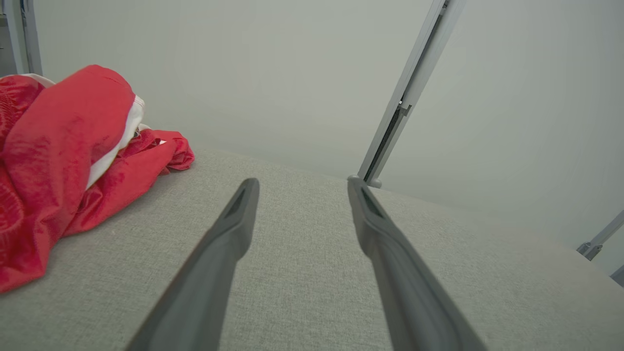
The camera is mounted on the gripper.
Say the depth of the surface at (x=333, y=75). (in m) Around 0.654 m.
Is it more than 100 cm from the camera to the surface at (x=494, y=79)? nope
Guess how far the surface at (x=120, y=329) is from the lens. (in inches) Maybe 6.5 in.
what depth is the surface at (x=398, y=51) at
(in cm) Estimated at 62.9 cm.
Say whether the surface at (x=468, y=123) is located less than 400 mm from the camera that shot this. nope
